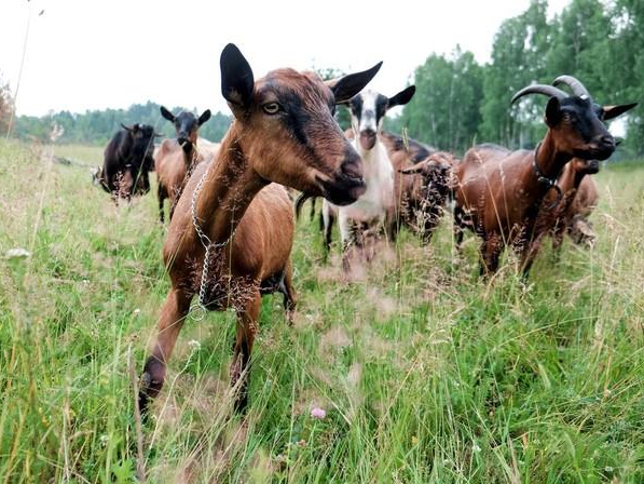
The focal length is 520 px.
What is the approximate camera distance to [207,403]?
2.48 meters

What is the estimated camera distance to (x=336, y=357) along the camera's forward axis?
123 inches

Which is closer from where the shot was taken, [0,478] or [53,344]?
[0,478]

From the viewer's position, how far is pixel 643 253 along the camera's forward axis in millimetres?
3586

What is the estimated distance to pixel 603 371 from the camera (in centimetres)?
297

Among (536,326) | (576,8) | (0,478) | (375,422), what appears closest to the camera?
(0,478)

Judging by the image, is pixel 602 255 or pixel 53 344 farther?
pixel 602 255

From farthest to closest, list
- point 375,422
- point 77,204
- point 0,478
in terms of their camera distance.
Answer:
point 77,204 > point 375,422 > point 0,478

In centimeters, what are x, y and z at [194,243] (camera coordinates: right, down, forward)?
(-69, 1, 282)

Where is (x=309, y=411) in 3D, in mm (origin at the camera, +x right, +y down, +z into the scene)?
(-64, 824, 2536)

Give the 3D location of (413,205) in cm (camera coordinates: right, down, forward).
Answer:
(125, -49, 709)

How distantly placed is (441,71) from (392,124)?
25.1m

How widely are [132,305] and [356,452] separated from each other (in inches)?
76.6

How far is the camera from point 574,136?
15.6ft

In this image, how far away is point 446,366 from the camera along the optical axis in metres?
2.88

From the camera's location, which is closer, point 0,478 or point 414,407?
point 0,478

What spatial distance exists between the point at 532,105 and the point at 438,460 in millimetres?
42305

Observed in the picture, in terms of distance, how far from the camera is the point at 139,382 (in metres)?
2.51

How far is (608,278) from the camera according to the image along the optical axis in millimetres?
3409

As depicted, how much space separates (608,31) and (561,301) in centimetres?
3528

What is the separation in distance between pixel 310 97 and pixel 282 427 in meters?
1.65

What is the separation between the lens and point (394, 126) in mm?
77114

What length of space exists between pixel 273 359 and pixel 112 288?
3.44 feet
